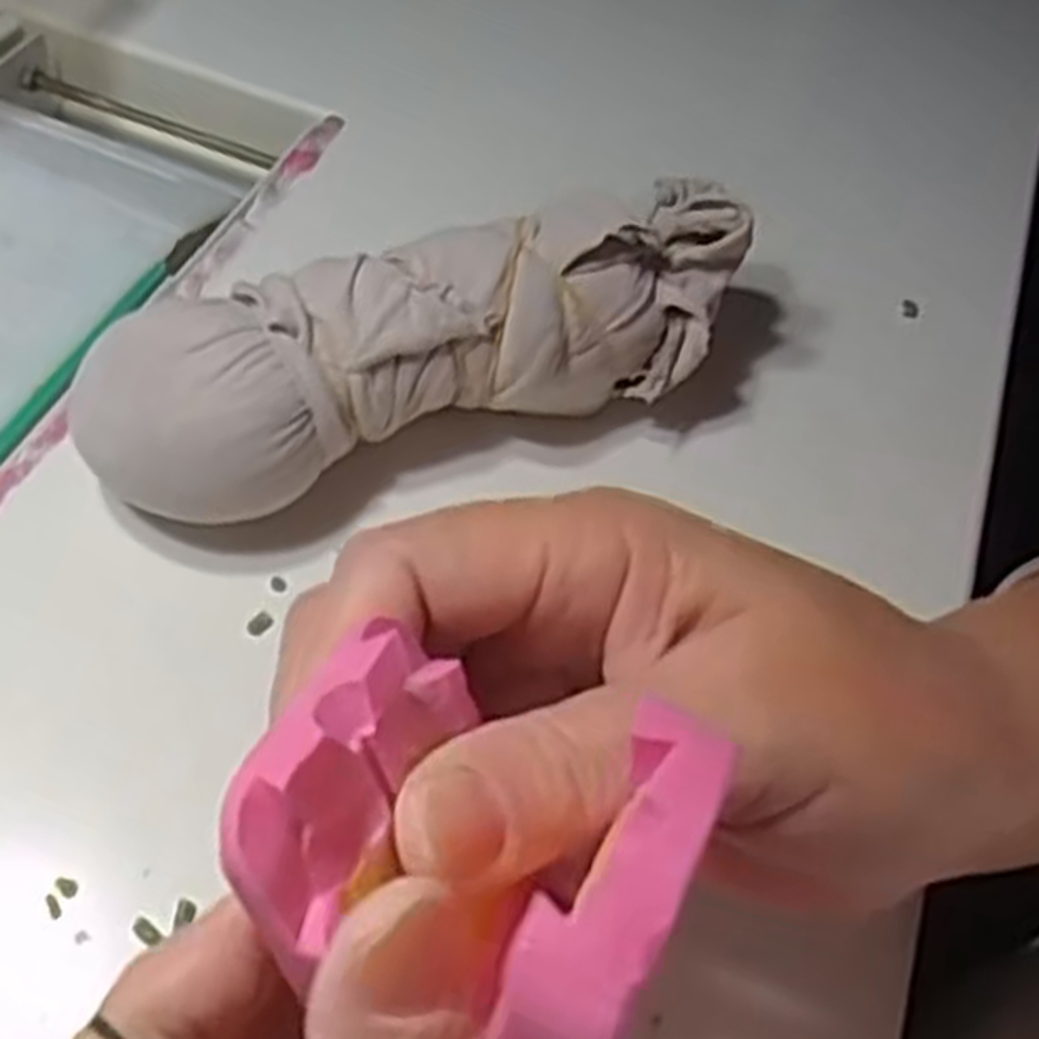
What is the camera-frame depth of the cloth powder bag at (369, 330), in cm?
34.8
